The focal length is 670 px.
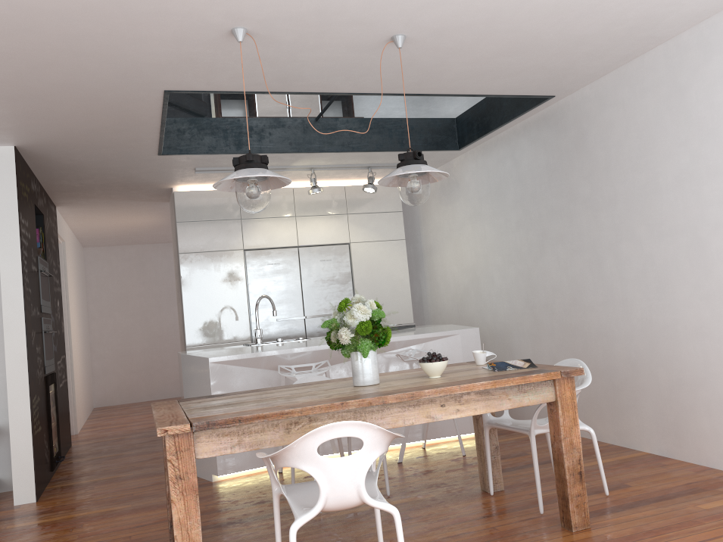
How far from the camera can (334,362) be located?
5.07 m

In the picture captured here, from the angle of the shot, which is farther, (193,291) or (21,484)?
(193,291)

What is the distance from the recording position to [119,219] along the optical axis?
8.35 metres

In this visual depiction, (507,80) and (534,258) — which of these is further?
(534,258)

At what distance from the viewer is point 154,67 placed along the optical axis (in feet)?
11.9

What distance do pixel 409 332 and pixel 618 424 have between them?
168cm

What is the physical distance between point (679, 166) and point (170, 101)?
357 cm

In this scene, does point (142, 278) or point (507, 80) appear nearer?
point (507, 80)

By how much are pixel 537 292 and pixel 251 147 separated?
8.71 feet

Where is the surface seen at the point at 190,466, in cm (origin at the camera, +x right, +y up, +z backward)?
(-65, -75, -257)

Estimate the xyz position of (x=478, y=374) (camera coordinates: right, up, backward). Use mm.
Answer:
(567, -502, -3265)

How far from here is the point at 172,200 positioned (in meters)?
6.94

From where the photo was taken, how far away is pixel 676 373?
160 inches

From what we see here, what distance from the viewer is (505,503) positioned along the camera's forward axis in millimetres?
3586

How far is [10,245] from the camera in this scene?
15.6ft

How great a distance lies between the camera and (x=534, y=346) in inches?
218

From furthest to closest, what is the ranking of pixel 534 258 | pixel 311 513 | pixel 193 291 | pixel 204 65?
pixel 193 291 > pixel 534 258 > pixel 204 65 > pixel 311 513

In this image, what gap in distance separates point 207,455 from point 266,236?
4398 mm

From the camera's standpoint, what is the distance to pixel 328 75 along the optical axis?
398 cm

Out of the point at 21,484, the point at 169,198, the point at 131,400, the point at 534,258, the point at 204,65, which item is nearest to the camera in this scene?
the point at 204,65

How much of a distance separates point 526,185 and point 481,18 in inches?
90.2

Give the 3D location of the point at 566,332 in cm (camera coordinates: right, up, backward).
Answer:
(156, -47, -510)

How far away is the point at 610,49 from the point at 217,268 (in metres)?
4.17
